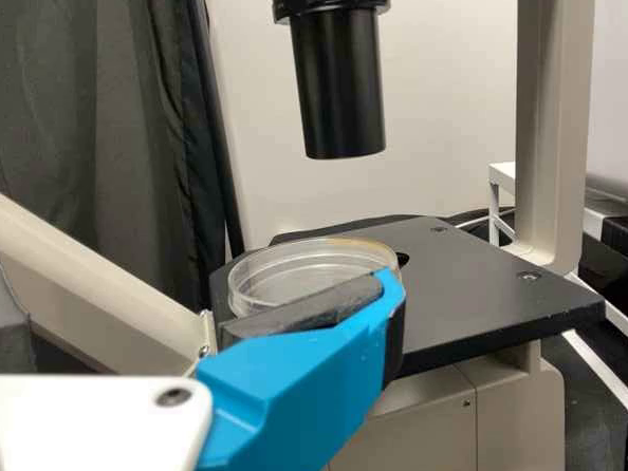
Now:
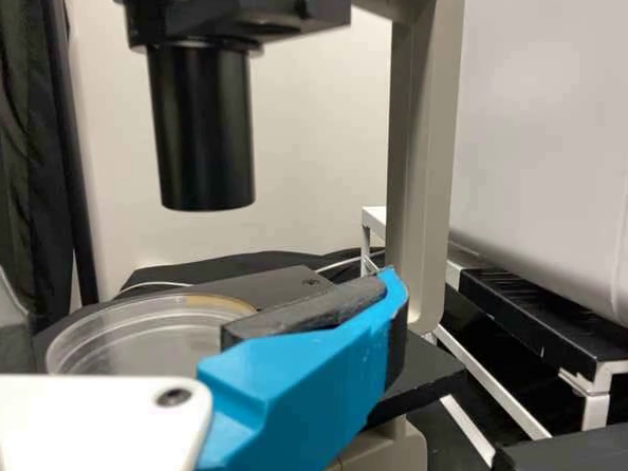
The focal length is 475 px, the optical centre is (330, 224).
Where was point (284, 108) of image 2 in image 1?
[406, 71]
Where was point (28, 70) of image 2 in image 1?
[179, 62]
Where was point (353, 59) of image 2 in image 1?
[476, 11]
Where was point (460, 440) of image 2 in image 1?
[605, 394]
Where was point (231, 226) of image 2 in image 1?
[358, 193]
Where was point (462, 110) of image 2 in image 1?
[600, 45]
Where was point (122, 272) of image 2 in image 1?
[265, 236]
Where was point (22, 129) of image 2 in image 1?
[179, 116]
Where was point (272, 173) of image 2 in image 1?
[395, 138]
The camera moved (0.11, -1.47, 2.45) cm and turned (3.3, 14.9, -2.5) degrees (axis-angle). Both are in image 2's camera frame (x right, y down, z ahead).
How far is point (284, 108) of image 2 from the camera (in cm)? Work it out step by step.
Same point in image 1: (406, 71)
Lens distortion: small
Without the rotation = (406, 71) rotated by (-3.3, -14.9, 2.5) degrees = (287, 103)
Parallax in y = 103 − 108 = -5 px, too small to triangulate
Depth by eye ≈ 88.4 cm
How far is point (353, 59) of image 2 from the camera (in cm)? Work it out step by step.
Same point in image 1: (476, 11)
Lens distortion: small
Without the rotation = (476, 11) rotated by (-3.3, -14.9, 2.5) degrees = (354, 55)
Parallax in y = 55 − 59 = -4 px, too small to triangulate
Depth by eye ≈ 89.9 cm
